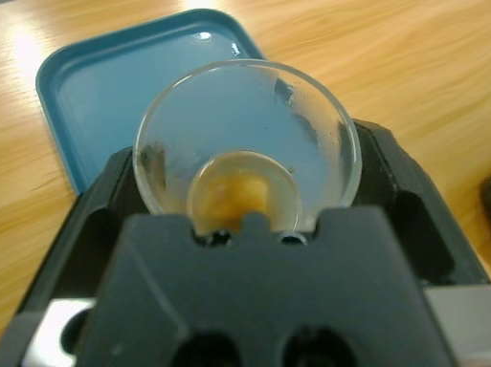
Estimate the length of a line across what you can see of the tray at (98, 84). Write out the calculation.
Physical span ≈ 16.9 cm
Opposite edges: (52, 133), (218, 11)
Span in pixels = √((218 - 52)² + (133 - 11)²) = 206 px
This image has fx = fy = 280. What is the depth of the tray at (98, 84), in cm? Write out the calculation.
Depth = focal length × physical span / span in pixels = 280 × 16.9 / 206 = 23.0 cm
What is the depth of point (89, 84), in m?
0.221
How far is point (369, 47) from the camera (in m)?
0.280
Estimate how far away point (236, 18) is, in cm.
27.4
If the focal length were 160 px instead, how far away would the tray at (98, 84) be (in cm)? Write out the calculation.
Depth = focal length × physical span / span in pixels = 160 × 16.9 / 206 = 13.1 cm
